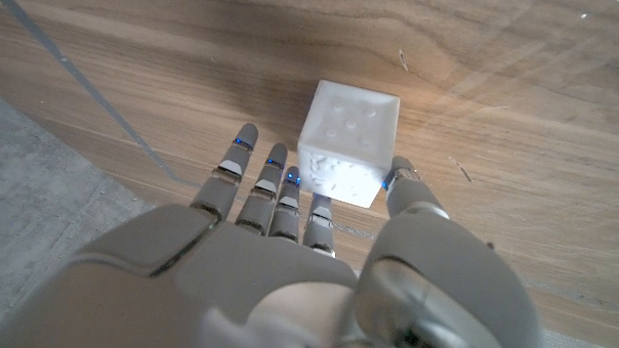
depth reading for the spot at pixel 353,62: 6 inches
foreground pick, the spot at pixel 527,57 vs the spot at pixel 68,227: The spot at pixel 527,57
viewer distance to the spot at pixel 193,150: 11 inches
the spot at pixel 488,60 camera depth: 5 inches
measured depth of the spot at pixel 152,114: 10 inches
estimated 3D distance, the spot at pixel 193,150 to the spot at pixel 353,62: 9 inches
